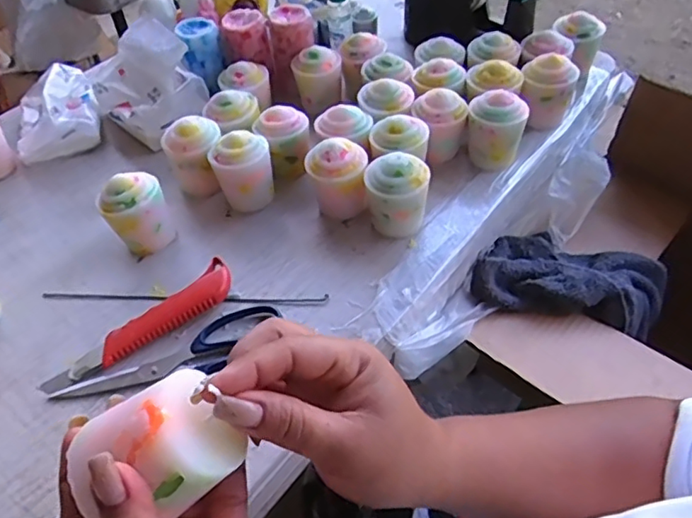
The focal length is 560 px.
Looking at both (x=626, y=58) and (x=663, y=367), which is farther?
(x=626, y=58)

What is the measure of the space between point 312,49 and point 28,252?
0.368m

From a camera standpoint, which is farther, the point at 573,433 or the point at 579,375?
the point at 579,375

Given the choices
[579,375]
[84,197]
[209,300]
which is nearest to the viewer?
[209,300]

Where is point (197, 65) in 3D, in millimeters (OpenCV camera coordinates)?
(-173, -226, 657)

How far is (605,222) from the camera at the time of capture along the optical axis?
745 mm

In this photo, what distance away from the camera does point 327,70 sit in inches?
25.23

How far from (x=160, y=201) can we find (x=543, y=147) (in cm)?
39.7

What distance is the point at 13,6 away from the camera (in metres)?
1.110

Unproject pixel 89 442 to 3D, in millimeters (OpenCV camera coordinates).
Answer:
(-105, 75, 231)

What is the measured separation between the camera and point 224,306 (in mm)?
484

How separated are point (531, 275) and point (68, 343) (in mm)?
434

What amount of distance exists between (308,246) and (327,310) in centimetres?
8.0

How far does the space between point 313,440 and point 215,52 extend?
1.775ft

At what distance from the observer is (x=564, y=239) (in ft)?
2.109

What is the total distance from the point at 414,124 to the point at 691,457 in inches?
13.84

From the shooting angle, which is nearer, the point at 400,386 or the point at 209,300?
the point at 400,386

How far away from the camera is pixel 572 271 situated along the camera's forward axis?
0.567m

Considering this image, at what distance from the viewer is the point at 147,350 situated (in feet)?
1.513

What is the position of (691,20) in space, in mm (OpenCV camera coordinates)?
(1469, -1016, 2379)

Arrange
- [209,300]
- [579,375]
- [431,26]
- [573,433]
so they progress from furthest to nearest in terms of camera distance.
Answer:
[431,26] > [579,375] > [209,300] > [573,433]

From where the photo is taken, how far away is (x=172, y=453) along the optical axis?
22.1 cm

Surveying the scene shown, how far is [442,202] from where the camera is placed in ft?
1.828
